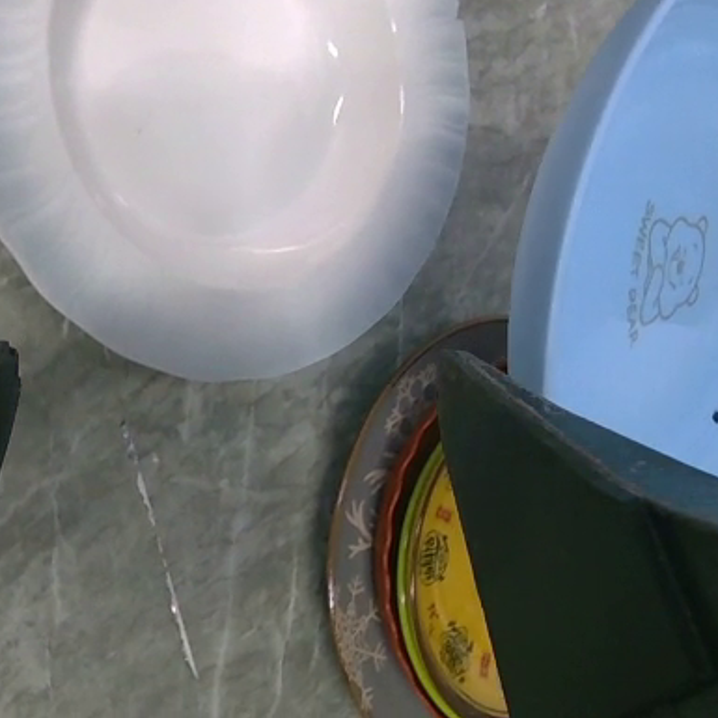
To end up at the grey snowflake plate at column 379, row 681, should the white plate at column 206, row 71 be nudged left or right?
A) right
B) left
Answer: A) right
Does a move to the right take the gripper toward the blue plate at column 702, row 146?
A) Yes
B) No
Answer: A) Yes
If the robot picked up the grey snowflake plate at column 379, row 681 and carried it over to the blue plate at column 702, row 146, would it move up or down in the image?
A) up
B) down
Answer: A) up
